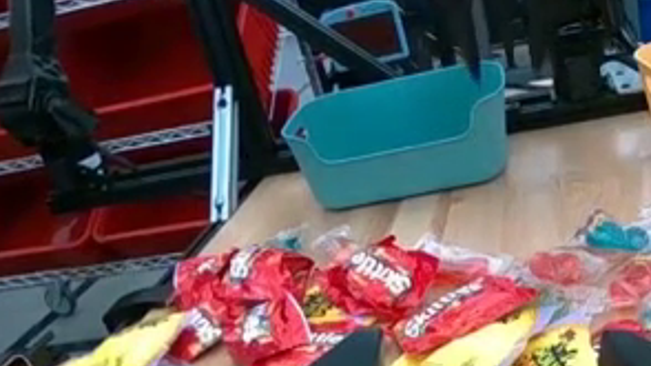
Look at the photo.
- how far between point (136, 220) and point (9, 227)
In meters, please. No need to be exact. Tell me briefly.
- About 0.5 m apart.
- What depth would a depth sensor at the camera report for point (151, 14), in meters? No need to be exact. Tell me briefly.
- Close to 1.6 m.
- Between point (490, 262) and point (140, 38), how far is it, in meters? No need to be exact. Tell me briefly.
- About 1.3 m, straight-line.
- Checking: how far is point (459, 29) from point (151, 14), in meters? No need to be exact. Answer in a sentence.
- My estimate is 1.2 m.
- what is distance of point (136, 220) to the camera
In meters, please. No need to be exact. Tell me briefly.
- Roughly 2.0 m.
